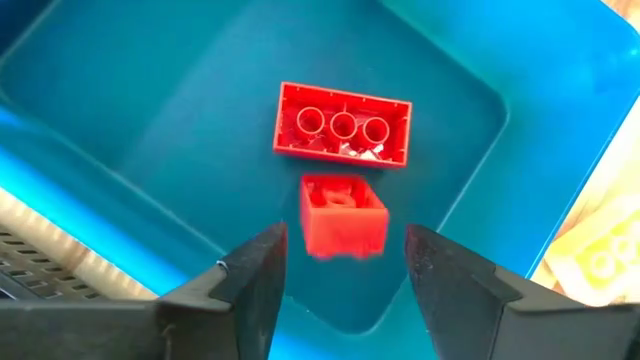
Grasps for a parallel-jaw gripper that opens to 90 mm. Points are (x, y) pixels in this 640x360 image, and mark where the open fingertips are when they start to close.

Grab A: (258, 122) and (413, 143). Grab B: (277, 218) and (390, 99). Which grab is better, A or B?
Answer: A

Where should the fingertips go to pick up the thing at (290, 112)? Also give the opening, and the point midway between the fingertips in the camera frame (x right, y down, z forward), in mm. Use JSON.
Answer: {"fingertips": [[253, 123], [417, 143]], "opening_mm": 90, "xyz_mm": [9, -27, 174]}

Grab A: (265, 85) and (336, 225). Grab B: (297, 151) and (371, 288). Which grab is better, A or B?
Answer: B

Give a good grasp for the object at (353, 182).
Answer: [[281, 208], [391, 209]]

